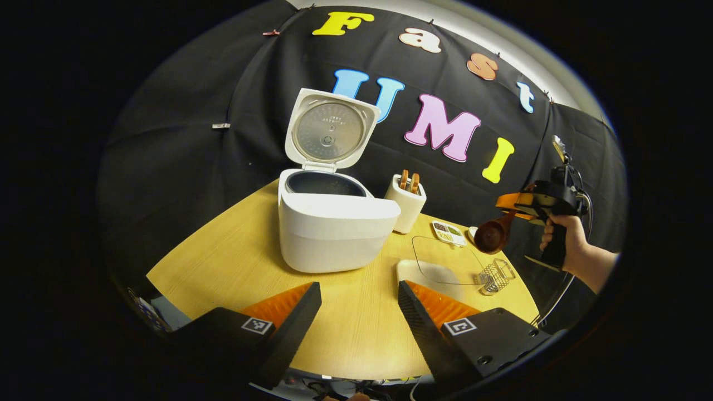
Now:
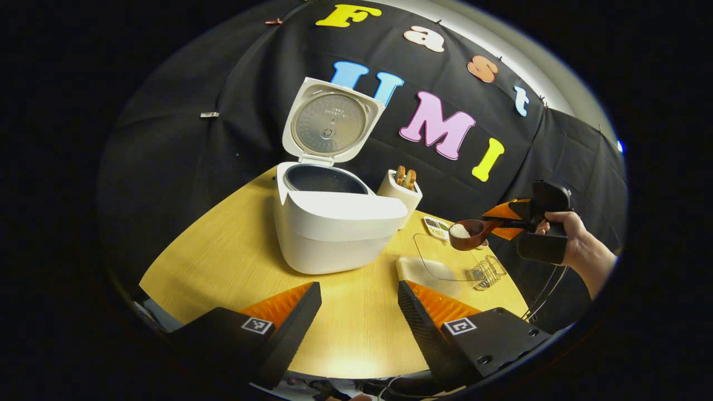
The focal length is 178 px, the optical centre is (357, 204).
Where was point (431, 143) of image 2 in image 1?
[437, 146]
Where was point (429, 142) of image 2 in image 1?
[435, 145]
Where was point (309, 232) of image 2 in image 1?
[304, 231]
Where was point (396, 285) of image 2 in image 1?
[396, 286]
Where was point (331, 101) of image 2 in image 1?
[328, 110]
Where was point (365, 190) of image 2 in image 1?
[364, 193]
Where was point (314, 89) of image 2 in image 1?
[310, 99]
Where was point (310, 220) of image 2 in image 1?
[303, 220]
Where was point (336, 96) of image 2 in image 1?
[332, 105]
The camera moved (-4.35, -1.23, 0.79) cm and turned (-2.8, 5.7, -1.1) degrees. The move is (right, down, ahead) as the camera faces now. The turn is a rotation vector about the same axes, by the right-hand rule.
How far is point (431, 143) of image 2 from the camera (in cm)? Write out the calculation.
In image 1: (437, 146)
Lens distortion: too large to triangulate
Depth by eye: about 74.2 cm
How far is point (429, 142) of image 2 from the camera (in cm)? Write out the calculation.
In image 1: (435, 145)
Lens distortion: too large to triangulate
Depth by eye: about 74.2 cm
